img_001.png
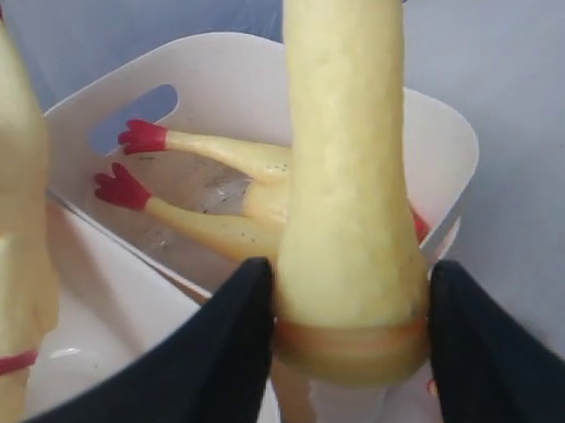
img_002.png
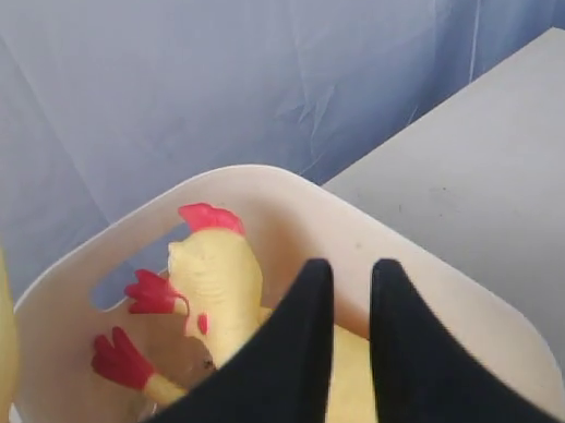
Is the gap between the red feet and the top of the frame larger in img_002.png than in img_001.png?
yes
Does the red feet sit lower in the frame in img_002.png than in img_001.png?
yes
